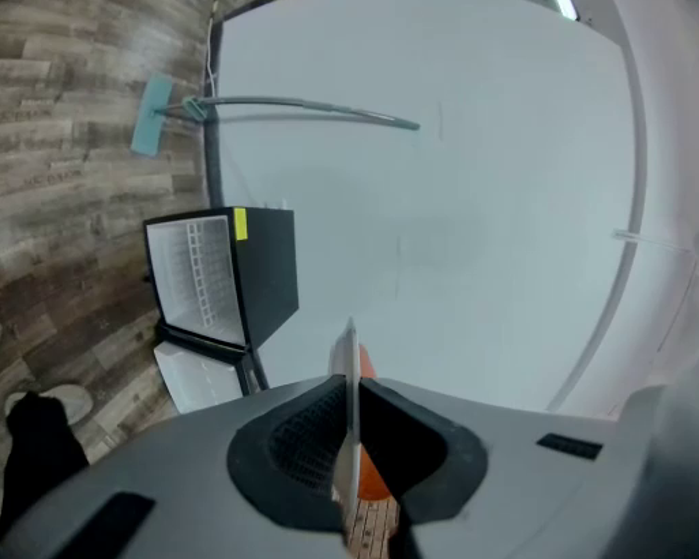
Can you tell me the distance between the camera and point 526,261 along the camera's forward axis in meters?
0.702

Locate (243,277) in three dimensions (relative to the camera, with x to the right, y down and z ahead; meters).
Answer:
(-0.279, -0.005, 0.505)

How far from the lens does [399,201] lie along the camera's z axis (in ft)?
2.369

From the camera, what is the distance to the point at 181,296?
0.691m

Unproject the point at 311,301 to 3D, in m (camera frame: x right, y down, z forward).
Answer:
(-0.181, 0.107, 0.959)

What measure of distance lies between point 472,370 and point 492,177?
924 millimetres

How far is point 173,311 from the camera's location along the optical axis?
2.144ft

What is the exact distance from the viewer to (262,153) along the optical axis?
0.735 meters

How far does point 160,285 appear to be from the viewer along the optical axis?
1.969ft

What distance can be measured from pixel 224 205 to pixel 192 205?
0.145m

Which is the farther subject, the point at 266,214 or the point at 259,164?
the point at 259,164

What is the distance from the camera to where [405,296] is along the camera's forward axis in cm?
86.4

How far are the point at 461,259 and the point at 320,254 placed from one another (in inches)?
22.65

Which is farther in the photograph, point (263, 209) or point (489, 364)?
point (489, 364)

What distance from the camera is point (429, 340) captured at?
3.031 ft

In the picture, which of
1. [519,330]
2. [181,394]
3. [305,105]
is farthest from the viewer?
[519,330]

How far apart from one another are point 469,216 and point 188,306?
1170mm

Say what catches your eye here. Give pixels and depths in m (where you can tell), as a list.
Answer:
- fridge (222, 289): 0.694 m
- carrot (376, 479)
- plate (350, 348)
